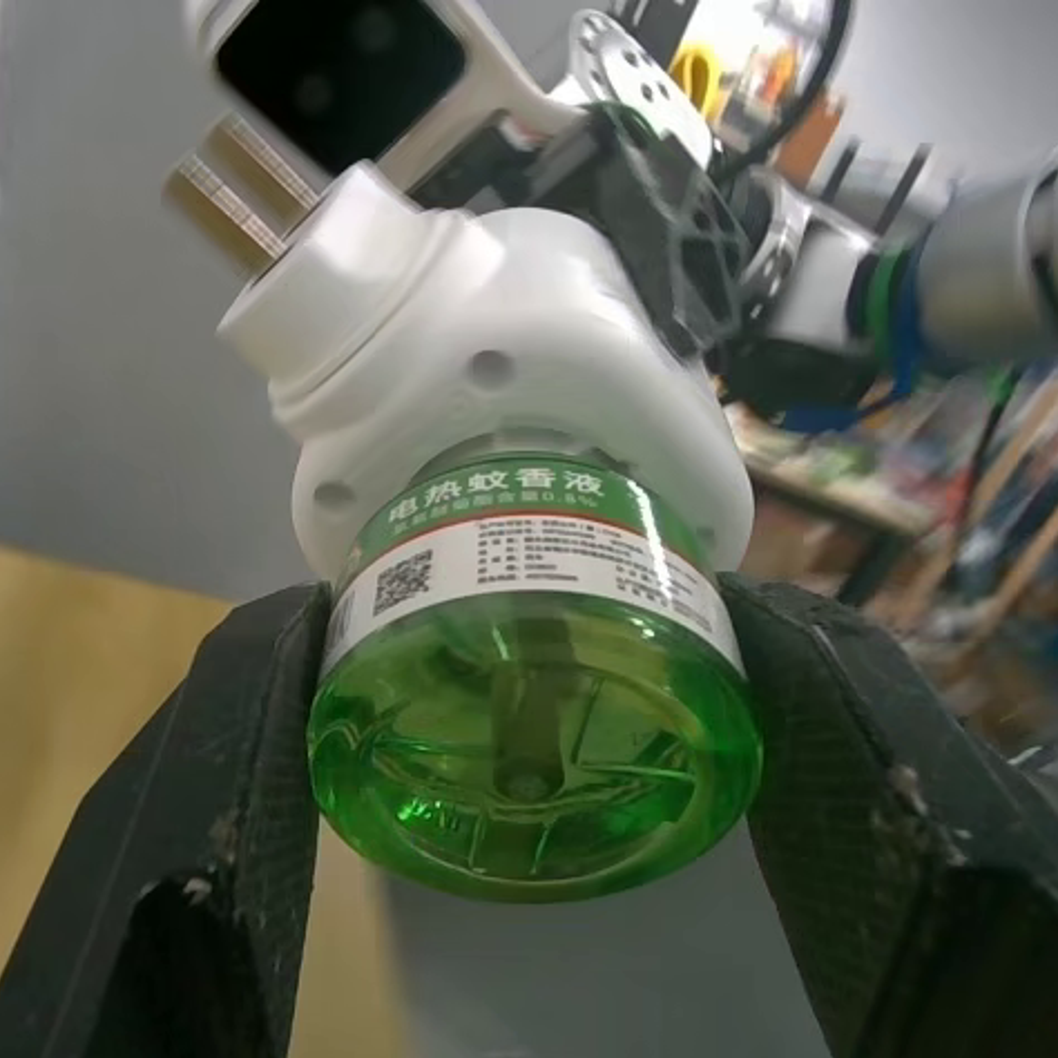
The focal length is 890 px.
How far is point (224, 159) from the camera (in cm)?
10.3
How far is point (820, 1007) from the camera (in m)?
0.071
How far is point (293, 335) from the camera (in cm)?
9.7
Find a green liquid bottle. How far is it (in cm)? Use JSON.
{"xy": [525, 695], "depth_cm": 7.7}
